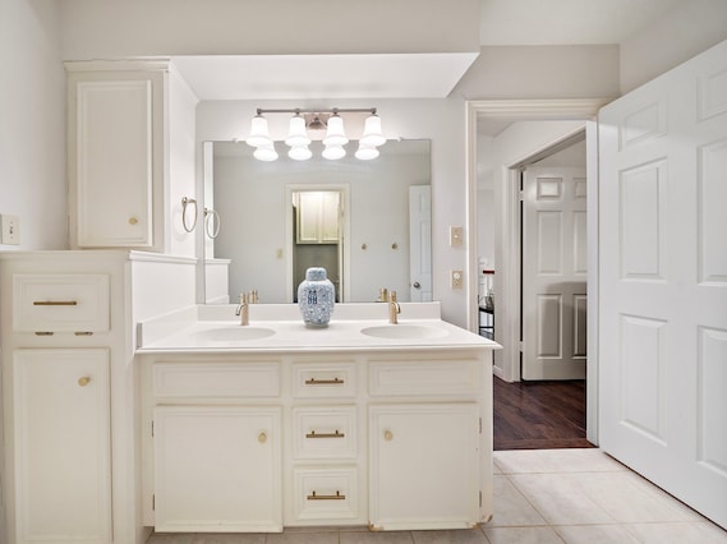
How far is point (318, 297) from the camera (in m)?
1.837
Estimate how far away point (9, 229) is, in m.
1.396
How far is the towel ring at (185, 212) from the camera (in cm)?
189.4
